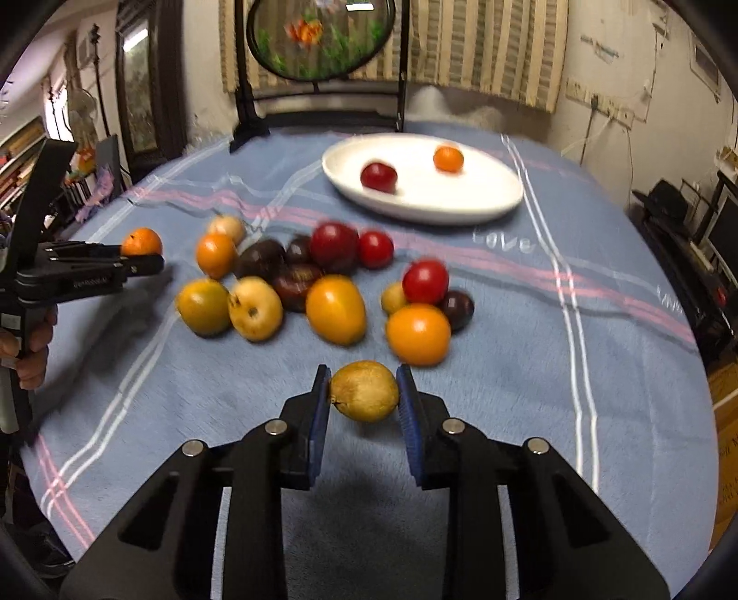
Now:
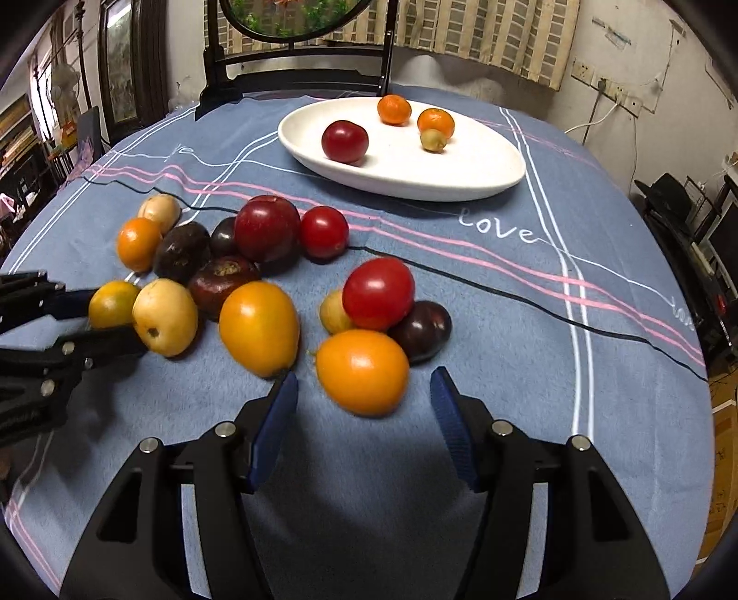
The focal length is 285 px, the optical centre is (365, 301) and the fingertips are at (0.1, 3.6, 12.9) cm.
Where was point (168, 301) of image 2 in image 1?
[265, 292]
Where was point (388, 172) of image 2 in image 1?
[415, 200]
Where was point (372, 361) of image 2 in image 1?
[427, 323]
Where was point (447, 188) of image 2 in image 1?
[462, 210]
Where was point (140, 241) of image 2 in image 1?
[220, 251]
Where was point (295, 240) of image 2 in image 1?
[355, 253]
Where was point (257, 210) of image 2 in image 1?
[328, 229]
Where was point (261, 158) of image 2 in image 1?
[307, 189]
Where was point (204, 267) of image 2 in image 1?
[282, 272]
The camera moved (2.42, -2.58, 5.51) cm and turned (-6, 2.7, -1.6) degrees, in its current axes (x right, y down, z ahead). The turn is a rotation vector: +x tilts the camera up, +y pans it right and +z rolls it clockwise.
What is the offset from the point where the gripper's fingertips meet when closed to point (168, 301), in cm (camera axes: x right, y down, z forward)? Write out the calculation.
Match in image 1: (265, 292)
Lens distortion: too large to triangulate
Estimated depth ≈ 11.3 cm
Right of the camera ≈ -9.5 cm
Down from the camera ≈ 0.0 cm
From the fingertips = (right, down, depth) - fingertips = (-9.5, 0.0, 11.3) - (0.1, 3.6, 12.9) = (-9.6, -3.6, -1.6) cm
Between the fingers? no
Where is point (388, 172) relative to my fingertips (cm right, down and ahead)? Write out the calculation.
Match in image 1: (415, 200)
Lens distortion: too large to triangulate
Estimated depth ≈ 23.7 cm
Right of the camera ≈ 2.0 cm
Down from the camera ≈ -11.6 cm
From the fingertips = (right, down, depth) - fingertips = (2.0, -11.6, 23.7) - (0.1, 3.6, 12.9) = (1.9, -15.2, 10.8) cm
Between the fingers? no
